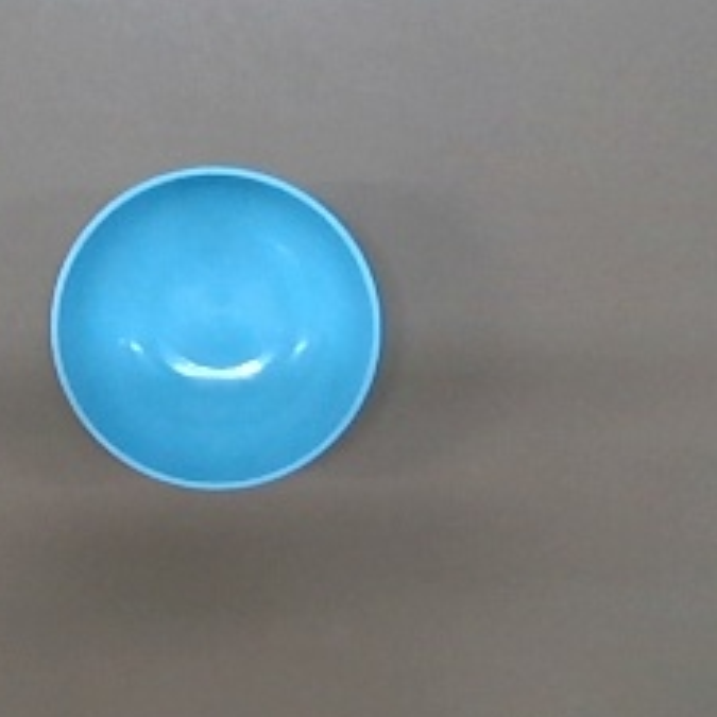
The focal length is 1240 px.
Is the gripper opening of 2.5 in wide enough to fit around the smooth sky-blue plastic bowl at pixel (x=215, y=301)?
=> no
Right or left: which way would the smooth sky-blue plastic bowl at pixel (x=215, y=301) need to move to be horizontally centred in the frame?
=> right
